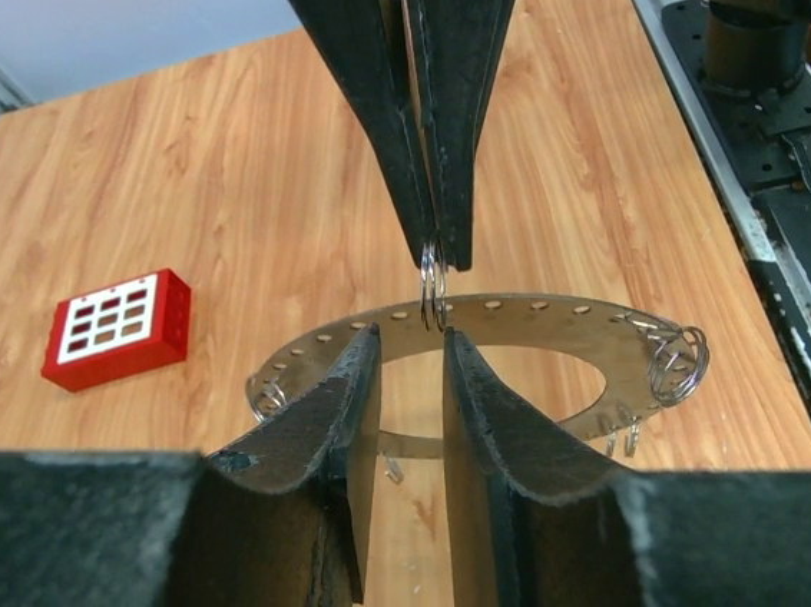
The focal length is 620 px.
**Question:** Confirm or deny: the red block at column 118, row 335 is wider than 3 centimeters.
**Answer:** yes

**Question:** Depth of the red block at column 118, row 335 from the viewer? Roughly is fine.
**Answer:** 43 centimeters

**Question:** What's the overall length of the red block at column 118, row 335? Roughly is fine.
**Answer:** 10 centimeters

